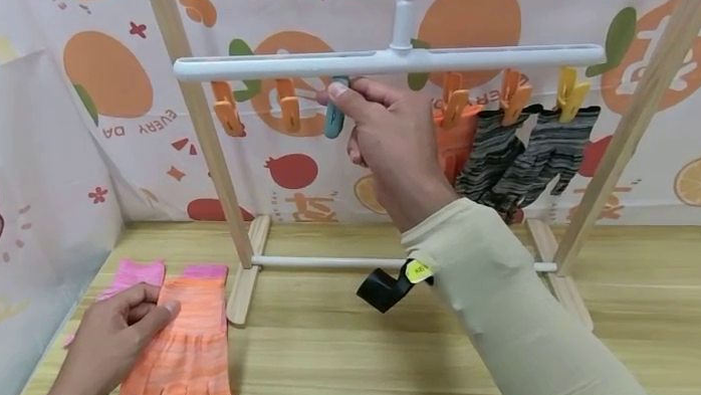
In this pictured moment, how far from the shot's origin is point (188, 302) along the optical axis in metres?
0.459

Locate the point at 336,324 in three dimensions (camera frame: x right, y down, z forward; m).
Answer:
(-0.019, 0.178, 0.601)

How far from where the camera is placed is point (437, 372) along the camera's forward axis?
1.794 feet

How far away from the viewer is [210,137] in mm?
485

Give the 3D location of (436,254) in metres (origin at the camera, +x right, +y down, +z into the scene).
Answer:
(0.056, 0.042, 0.317)

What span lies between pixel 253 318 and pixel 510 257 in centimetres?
39.0

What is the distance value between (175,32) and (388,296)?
0.306 meters

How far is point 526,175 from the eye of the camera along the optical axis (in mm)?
524

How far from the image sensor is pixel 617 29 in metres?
0.528

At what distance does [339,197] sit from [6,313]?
0.464 metres

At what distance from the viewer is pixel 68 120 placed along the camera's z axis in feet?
1.838

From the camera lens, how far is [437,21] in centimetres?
51.0

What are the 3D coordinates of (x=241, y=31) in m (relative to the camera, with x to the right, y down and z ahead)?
(-0.122, -0.206, 0.520)

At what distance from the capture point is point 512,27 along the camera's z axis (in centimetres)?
52.0

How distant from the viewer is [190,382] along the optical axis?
0.459 meters

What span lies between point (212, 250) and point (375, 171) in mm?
449

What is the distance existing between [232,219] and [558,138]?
0.380m
